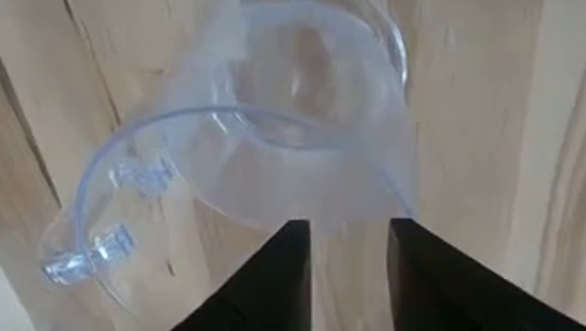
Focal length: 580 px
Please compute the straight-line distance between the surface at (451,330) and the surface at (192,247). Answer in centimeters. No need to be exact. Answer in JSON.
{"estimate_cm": 19}
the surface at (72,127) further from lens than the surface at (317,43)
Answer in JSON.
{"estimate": true}
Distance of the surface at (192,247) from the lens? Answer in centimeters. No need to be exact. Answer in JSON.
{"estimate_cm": 25}
